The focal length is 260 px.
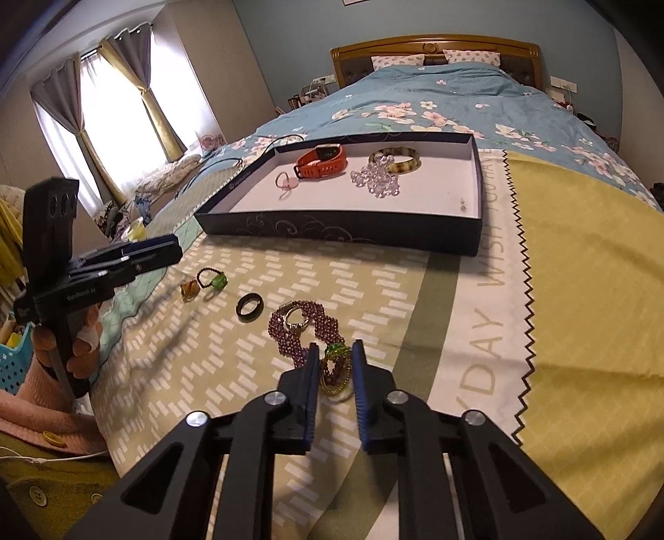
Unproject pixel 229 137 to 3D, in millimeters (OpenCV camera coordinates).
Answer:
(-1042, -1507, 2090)

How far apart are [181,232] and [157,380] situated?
23.8cm

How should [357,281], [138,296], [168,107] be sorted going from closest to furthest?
1. [357,281]
2. [138,296]
3. [168,107]

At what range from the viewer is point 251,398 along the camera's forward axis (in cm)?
13.6

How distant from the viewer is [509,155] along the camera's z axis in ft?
0.730

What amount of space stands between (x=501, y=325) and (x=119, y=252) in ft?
1.056

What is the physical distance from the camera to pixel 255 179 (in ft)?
1.122

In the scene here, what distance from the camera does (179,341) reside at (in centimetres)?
18.2

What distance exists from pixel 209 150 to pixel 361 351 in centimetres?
274.7

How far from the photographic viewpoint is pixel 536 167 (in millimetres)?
199

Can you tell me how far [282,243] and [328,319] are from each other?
101 mm

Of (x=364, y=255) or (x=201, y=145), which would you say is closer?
(x=364, y=255)

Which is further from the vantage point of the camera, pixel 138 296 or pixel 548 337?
pixel 138 296

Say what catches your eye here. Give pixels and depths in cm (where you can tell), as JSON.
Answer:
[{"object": "dark blue tray", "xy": [473, 174]}, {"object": "black ring", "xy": [250, 307]}, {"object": "purple bead bracelet", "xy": [297, 328]}, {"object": "green stone", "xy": [335, 352], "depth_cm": 13.1}, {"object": "blue basket", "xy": [13, 362]}]

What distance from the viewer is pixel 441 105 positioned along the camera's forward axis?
0.686 metres

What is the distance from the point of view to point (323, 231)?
0.664ft

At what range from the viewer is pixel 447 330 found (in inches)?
5.15

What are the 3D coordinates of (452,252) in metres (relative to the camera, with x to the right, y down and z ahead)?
(0.084, -0.025, 0.164)
